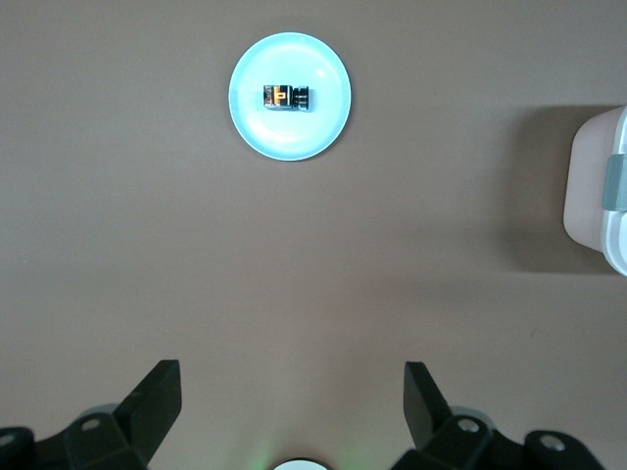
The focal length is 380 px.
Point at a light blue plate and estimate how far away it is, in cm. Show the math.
Position in the image: (295, 59)
Endpoints: (289, 32), (289, 160)
Size in the image = 160 - 32 = 128 px
True size: about 18.5 cm
Distance from the camera = focal length * true size / size in the image = 380 * 18.5 / 128 = 54.9 cm
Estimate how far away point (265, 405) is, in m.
0.68
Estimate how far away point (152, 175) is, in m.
0.62
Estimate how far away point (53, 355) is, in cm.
68.7
